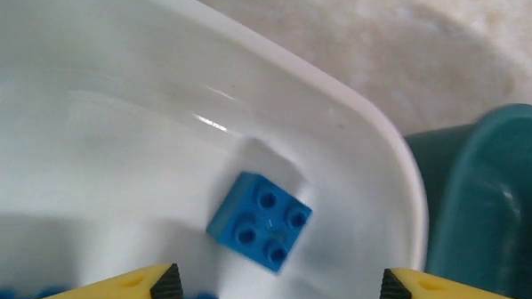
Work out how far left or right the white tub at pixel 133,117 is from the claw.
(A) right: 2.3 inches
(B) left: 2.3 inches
B
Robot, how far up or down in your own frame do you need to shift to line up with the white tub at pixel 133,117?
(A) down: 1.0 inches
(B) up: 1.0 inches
B
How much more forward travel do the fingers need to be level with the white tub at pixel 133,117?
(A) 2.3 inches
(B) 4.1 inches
A
